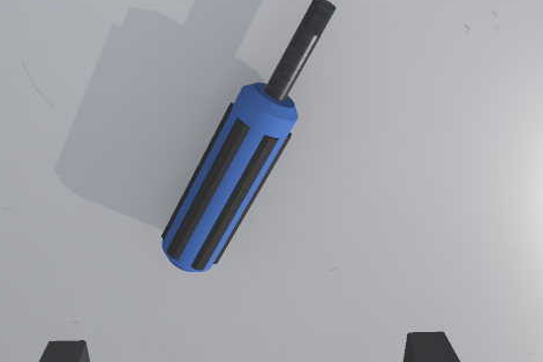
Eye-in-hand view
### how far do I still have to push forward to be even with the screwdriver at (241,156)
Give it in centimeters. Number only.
7.5

